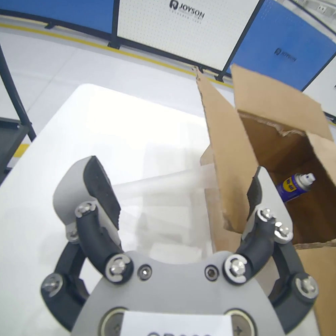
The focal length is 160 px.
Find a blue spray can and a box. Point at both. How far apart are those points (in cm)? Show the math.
Blue spray can: at (295, 184), depth ≈ 33.2 cm
Box: at (282, 100), depth ≈ 35.2 cm
Gap in the image plane ≈ 18.7 cm
Depth gap = 35.2 - 33.2 = 2.0 cm
Distance = sqrt(gap in the image plane^2 + depth gap^2) = sqrt(18.7^2 + 2.0^2) = 18.8 cm
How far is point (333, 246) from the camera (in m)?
0.183
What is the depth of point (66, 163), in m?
0.303
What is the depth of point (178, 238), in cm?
28.9
